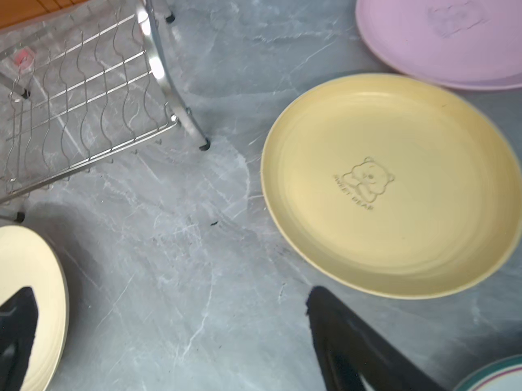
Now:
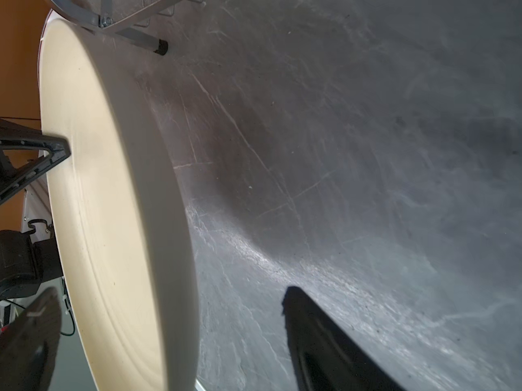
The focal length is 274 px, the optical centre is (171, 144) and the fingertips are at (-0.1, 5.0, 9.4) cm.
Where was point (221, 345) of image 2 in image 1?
out of view
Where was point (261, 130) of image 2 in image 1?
[92, 262]
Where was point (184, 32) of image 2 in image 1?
[37, 205]
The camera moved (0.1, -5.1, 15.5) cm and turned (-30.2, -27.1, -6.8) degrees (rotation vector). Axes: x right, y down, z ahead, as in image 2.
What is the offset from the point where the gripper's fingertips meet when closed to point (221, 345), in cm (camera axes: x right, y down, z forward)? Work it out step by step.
Match in image 1: out of view, so can't triangulate
Estimated depth ≈ 26.3 cm
Right of the camera ≈ 4.8 cm
Down from the camera ≈ 18.1 cm
Offset = (right, down, depth) − fingertips = (4.8, 18.1, 26.3) − (-0.1, 5.0, 9.4) = (4.9, 13.1, 16.9) cm
Is that point where the fingertips would close? no
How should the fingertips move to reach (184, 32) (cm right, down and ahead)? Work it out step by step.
Match in image 1: (37, 205)
Lens distortion: small, but non-square pixels can throw off triangulation
Estimated depth ≈ 29.9 cm
Right of the camera ≈ 1.4 cm
Down from the camera ≈ -11.5 cm
Offset = (right, down, depth) − fingertips = (1.4, -11.5, 29.9) − (-0.1, 5.0, 9.4) = (1.5, -16.5, 20.5) cm
Is that point where the fingertips would close? no
